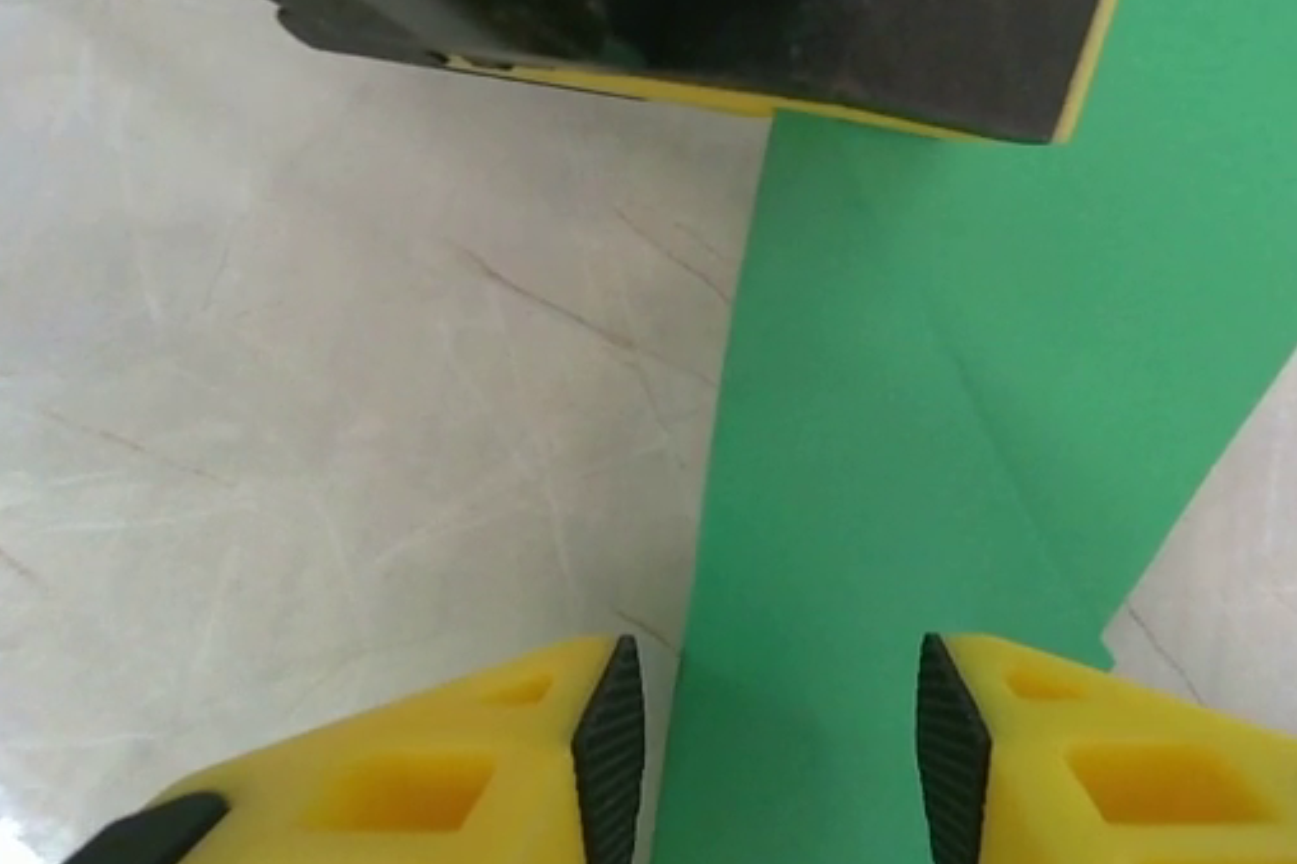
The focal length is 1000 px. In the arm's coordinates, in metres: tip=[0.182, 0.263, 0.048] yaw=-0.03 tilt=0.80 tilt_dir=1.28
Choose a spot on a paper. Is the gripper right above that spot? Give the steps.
Paper: at (982, 352)
Where the gripper would land: (701, 664)
Offset right in the picture ≈ 0.042 m
Offset up in the picture ≈ 0.043 m
Picture right, in the arm's axes = (cos(yaw), sin(yaw)) = (cos(-0.03), sin(-0.03)) = (1.000, -0.030)
Picture up, in the arm's axes = (-sin(yaw), cos(yaw)) = (0.030, 1.000)
Move = offset right * picture right + offset up * picture up = 0.042 * (1.000, -0.030) + 0.043 * (0.030, 1.000) = (0.043, 0.042) m
Goal = tip + move = (0.182, 0.263) + (0.043, 0.042) = (0.225, 0.305) m
Length of the move = sqrt(0.043^2 + 0.042^2) = 0.060 m
Lined up (within 0.02 m)? 0.060 >= 0.02, so no
